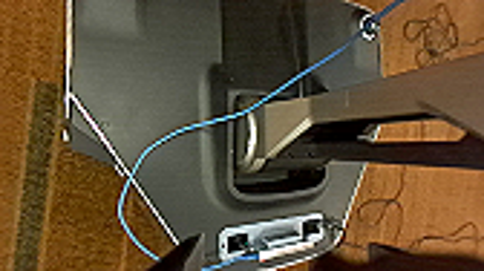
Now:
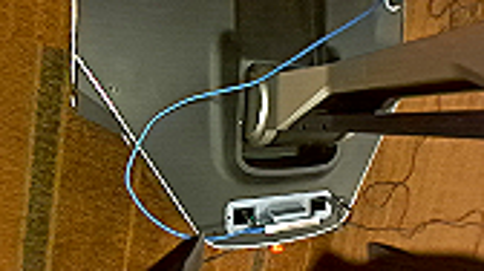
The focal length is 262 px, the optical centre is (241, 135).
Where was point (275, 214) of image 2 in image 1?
[268, 240]
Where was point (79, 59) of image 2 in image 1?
[73, 96]
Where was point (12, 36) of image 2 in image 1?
[6, 73]
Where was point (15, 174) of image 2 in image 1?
[4, 209]
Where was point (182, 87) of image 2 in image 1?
[173, 120]
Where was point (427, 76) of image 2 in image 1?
[394, 110]
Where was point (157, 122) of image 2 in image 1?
[149, 153]
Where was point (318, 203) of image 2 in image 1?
[310, 226]
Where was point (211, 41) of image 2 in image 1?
[200, 75]
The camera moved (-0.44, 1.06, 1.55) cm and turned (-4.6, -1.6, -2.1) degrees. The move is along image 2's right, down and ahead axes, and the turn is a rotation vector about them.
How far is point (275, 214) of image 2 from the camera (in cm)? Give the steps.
Match in image 1: (268, 240)
Lens distortion: small
Without the rotation = (268, 240) rotated by (4.6, 1.6, 2.1) degrees = (271, 218)
Shift in x = 271 - 275 = -4 px, too small to triangulate
Estimated depth ≈ 46.2 cm
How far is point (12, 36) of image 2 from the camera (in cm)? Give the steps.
Match in image 1: (6, 73)
Lens distortion: small
Without the rotation = (6, 73) rotated by (4.6, 1.6, 2.1) degrees = (16, 44)
Shift in y = 44 - 36 = 8 px, too small to triangulate
Estimated depth ≈ 56.2 cm
